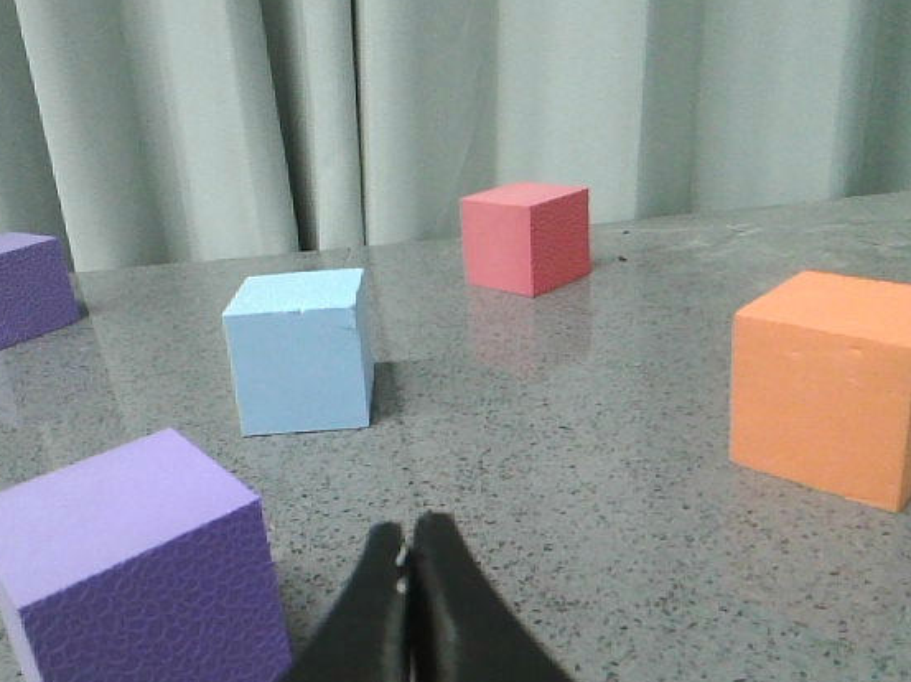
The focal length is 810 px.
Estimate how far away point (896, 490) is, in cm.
27.5
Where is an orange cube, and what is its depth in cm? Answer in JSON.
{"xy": [834, 386], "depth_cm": 27.8}
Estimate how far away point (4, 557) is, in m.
0.200
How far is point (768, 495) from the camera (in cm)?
29.6
